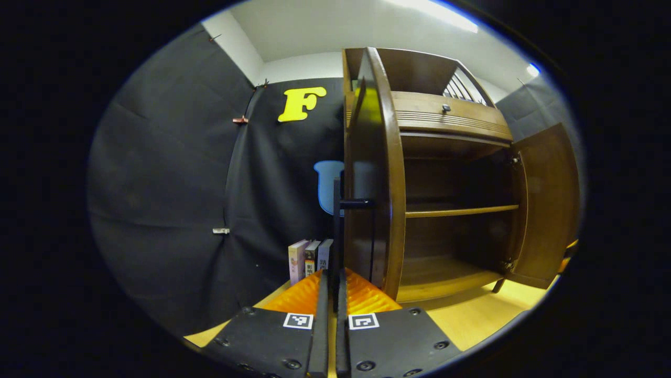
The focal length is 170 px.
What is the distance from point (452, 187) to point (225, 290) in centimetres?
126.6

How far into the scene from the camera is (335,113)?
2.873 ft

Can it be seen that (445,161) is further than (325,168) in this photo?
No

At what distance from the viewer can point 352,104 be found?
1.347 ft

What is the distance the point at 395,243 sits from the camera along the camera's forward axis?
0.345 feet

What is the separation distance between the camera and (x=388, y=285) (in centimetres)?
10.1

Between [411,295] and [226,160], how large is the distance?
3.524 ft

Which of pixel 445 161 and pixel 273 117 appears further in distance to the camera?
pixel 273 117

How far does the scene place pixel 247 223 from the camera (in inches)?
31.30

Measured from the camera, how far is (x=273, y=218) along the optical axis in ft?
2.735

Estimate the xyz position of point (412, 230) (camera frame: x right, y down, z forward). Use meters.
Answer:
(0.377, 0.216, 0.730)

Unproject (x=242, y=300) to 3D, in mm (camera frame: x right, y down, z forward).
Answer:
(-535, 722, 667)

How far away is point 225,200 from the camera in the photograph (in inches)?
29.42

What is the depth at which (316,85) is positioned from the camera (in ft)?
3.078

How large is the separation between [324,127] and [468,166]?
30.98 inches

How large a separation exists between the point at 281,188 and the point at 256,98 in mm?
781

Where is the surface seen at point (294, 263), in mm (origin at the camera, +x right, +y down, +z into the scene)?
(-130, 266, 488)

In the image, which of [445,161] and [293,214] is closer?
[445,161]

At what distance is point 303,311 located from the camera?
6.6 centimetres

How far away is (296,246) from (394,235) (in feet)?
1.488

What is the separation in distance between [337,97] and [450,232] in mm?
1093
